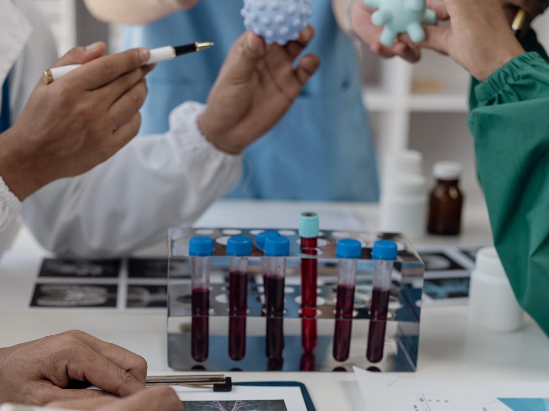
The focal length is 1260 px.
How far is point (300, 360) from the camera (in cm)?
101.7
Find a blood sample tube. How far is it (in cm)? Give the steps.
Pixel: (308, 279)
Edges: (308, 213), (309, 351)
Size in the image = √((309 - 308)² + (351 - 213)²) = 138 px
Actual size ≈ 11.0 cm
Depth = focal length × actual size / size in the image = 1260 × 11.0 / 138 = 100.4 cm
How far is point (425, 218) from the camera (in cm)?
142.3
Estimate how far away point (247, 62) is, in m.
1.23
